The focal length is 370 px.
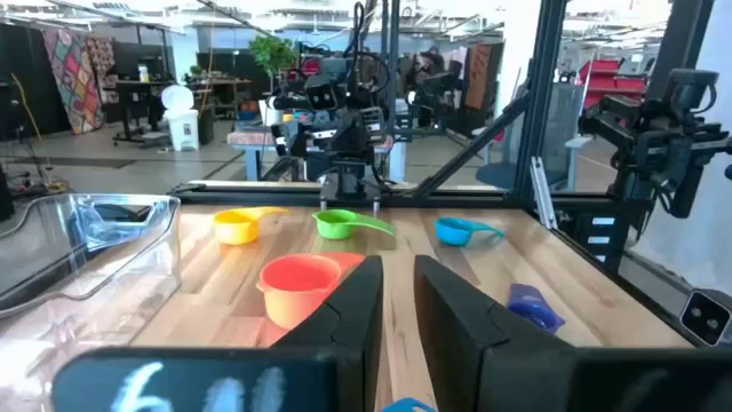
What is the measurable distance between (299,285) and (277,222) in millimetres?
285

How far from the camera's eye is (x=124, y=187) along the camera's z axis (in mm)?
3251

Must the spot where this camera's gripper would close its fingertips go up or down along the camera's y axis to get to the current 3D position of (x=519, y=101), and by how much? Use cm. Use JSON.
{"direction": "up", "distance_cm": 23.0}

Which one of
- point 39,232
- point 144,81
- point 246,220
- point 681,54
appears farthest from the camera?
point 144,81

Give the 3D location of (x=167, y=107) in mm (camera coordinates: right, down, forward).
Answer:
(-2408, -1228, 4406)

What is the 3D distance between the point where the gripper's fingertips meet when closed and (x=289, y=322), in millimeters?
306

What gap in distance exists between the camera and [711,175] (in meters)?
2.034

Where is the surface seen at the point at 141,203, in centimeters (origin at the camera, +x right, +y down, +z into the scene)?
(-29.0, -0.8, 46.8)

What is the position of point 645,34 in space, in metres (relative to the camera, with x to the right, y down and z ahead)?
(2.977, -1.875, 3.934)

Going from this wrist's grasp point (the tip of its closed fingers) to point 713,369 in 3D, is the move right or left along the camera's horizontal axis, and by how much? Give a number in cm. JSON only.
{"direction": "right", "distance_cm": 2.3}

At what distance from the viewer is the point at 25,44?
13.171 ft

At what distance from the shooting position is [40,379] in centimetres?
31.8

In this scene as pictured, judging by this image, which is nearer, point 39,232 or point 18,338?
point 18,338

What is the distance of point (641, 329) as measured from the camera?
1.315 feet

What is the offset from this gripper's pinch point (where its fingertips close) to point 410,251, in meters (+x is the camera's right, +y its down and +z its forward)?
(0.054, 0.046, 0.468)

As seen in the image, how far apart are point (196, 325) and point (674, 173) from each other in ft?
2.759

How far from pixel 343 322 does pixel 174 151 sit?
5.143 metres

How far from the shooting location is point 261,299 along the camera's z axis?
17.45 inches

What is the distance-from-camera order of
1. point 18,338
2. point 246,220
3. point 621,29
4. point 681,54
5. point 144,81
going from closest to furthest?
point 18,338 → point 246,220 → point 681,54 → point 621,29 → point 144,81

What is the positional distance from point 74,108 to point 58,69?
17.36 inches

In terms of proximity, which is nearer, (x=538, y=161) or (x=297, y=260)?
(x=297, y=260)

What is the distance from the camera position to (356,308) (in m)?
0.071

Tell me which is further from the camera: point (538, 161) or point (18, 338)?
point (538, 161)

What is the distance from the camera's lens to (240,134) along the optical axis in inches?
71.06

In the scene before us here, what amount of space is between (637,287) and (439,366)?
526mm

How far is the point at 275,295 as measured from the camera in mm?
374

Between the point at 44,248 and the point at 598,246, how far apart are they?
977 millimetres
